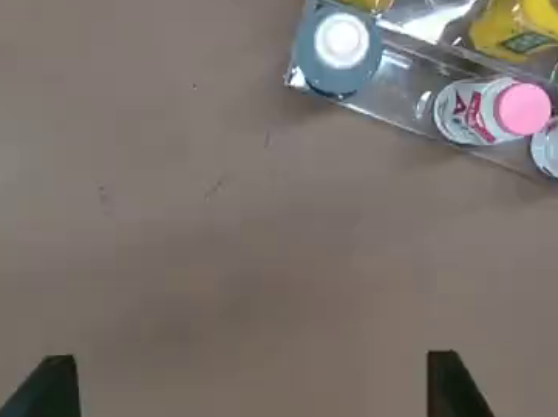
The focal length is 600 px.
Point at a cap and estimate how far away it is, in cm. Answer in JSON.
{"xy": [524, 102], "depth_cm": 44.6}
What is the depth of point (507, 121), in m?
0.448
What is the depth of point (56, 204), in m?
0.673
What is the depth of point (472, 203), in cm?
65.4
